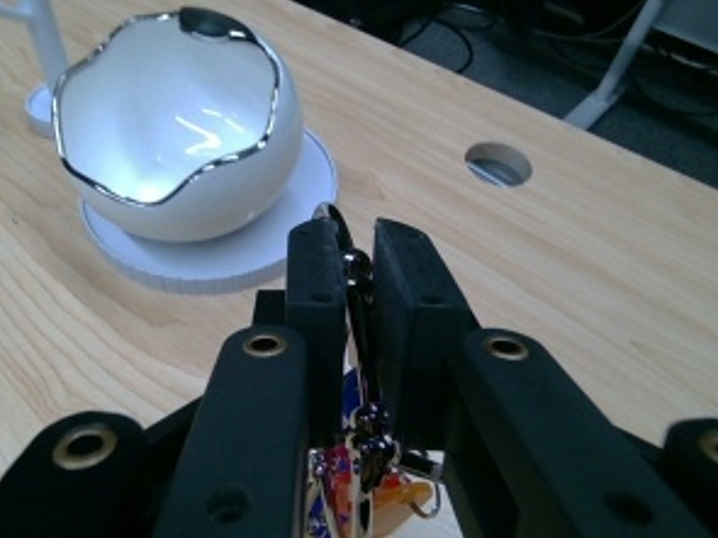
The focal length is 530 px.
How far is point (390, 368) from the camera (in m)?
0.085
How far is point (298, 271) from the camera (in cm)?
8.8
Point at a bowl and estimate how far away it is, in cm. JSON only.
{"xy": [181, 127], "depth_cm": 33.9}
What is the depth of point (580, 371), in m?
0.289
